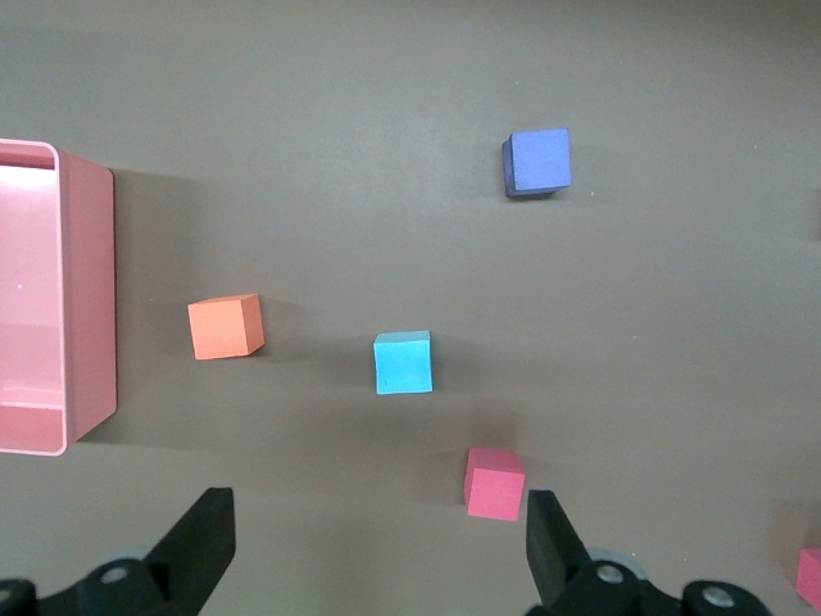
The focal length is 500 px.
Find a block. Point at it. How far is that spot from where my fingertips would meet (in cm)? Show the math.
Where the fingertips would meet: at (383, 501), depth ≈ 16.4 cm
Block: at (226, 324), depth ≈ 54.4 cm
Ahead = object depth − fingertip depth = 54.4 − 16.4 = 38.0 cm
Right of the fingertips ≈ -19.6 cm
Down from the fingertips ≈ -5.1 cm
Distance = √(ahead² + right² + down²) = √(38.0² + (-19.6)² + (-5.1)²) = 43.1 cm
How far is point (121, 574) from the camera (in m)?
0.102
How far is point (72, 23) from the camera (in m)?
0.557
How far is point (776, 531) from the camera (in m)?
0.632
